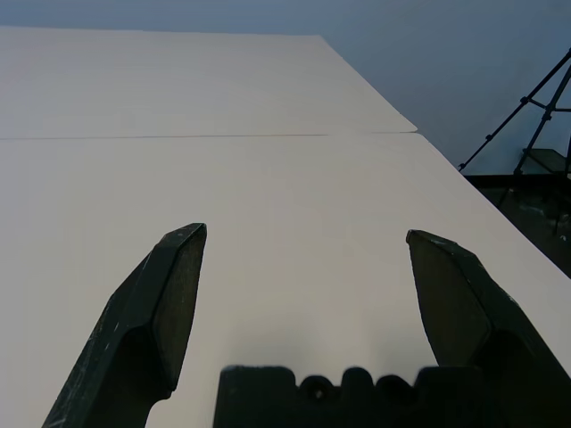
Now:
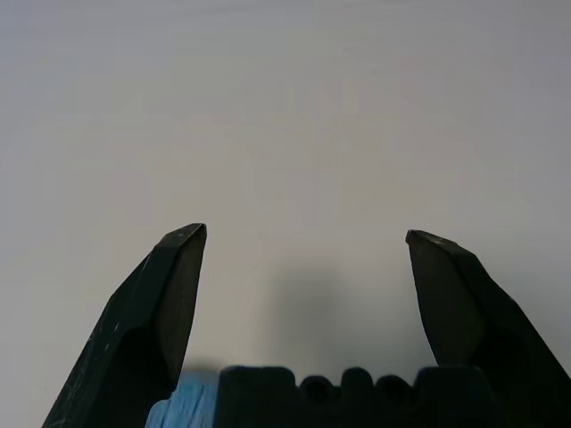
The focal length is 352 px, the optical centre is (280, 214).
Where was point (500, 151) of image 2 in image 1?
hidden
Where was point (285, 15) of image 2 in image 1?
[231, 149]
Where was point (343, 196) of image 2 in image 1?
[305, 311]
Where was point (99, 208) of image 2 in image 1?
[25, 330]
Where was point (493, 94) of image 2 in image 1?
[413, 222]
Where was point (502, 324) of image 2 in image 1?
on the gripper
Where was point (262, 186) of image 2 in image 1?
[223, 303]
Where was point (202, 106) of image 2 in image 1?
[153, 222]
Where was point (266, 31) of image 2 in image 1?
[214, 160]
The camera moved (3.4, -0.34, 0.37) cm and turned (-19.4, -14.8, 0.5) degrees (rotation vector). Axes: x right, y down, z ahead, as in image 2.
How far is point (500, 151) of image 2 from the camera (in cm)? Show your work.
In image 1: hidden, so can't triangulate
Estimated depth ≈ 20.2 cm
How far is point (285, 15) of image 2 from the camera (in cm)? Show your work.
In image 1: (231, 149)
Lens distortion: small
Without the rotation = (231, 149) rotated by (19.4, 14.8, -0.5) degrees = (322, 12)
Parallax in x = 322 − 285 = 37 px
Pixels from centre = 322 − 280 = 42 px
Depth = (focal length × move right − pixels from centre × move ahead) ÷ parallax = (352 × 3.4 − 42 × 0.37) ÷ 37 = (1196.8 − 15.54) ÷ 37 = 1181.26 ÷ 37 = 31.9 cm
